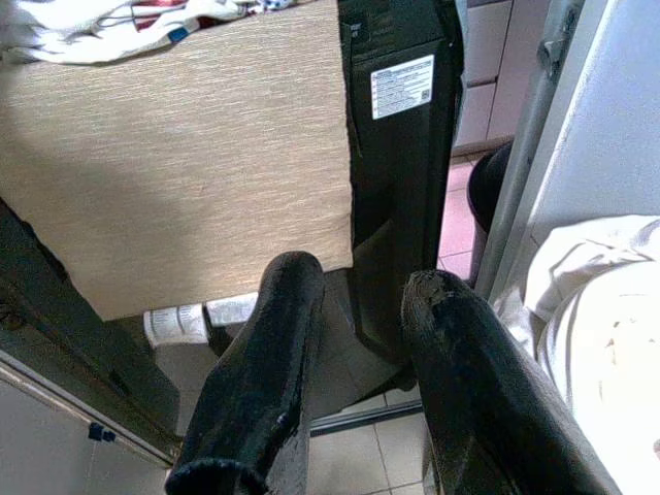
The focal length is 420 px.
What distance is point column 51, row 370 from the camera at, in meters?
Close to 0.593m.

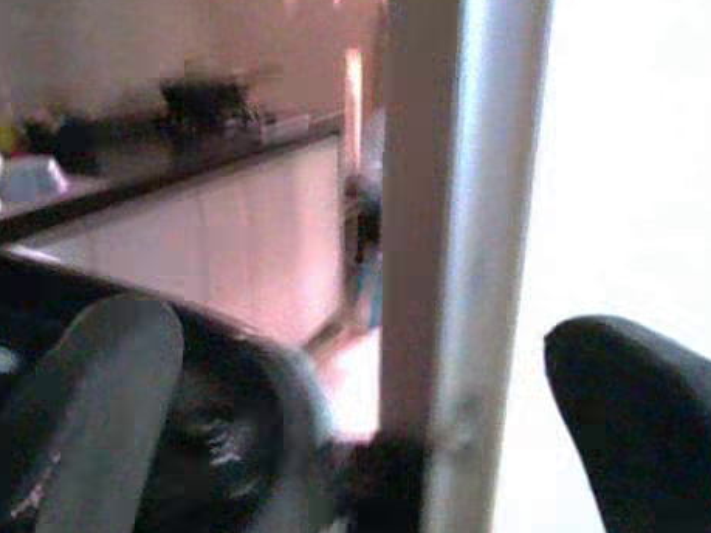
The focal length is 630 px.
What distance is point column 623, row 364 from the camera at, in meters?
Close to 0.085m.

